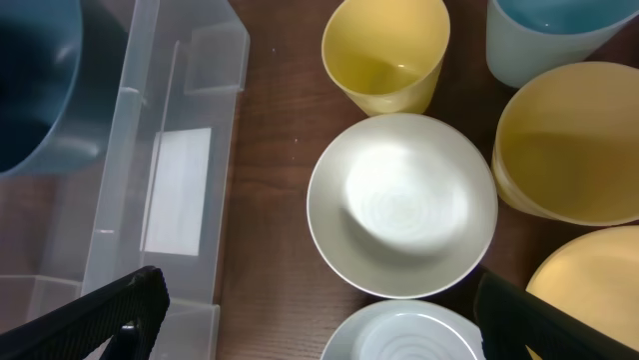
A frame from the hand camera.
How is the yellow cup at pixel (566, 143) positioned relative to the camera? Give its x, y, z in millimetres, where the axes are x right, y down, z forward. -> (161, -23, 207)
